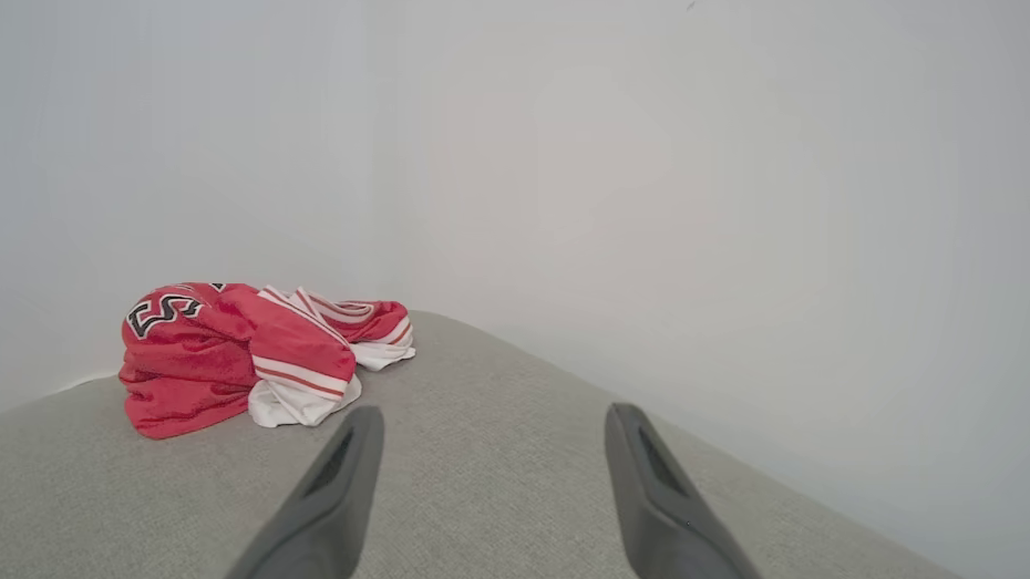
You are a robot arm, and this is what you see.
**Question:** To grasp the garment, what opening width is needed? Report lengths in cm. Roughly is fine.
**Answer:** 11 centimetres

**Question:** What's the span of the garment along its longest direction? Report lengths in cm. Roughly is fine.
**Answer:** 24 centimetres

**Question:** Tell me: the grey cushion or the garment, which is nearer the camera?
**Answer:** the grey cushion

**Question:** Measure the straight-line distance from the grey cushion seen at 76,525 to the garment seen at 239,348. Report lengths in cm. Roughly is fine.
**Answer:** 16 centimetres

